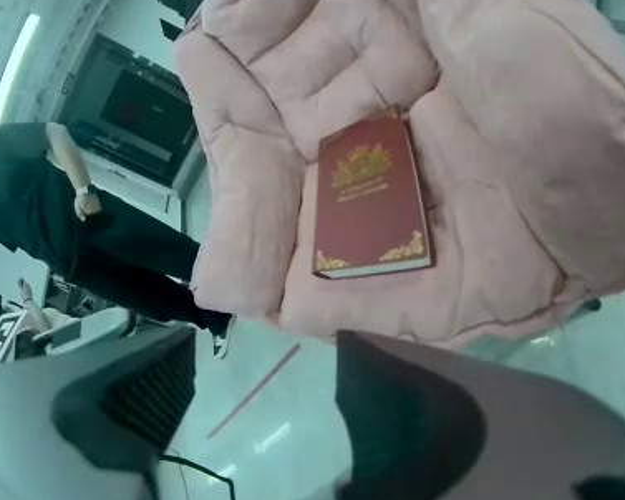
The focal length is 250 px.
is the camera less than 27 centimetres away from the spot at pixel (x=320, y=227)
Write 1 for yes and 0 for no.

0

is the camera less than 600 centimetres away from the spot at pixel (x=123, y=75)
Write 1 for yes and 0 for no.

1

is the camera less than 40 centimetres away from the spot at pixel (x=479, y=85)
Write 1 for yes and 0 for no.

1

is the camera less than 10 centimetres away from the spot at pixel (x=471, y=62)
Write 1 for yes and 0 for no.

0

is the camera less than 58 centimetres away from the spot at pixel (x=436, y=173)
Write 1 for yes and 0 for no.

1

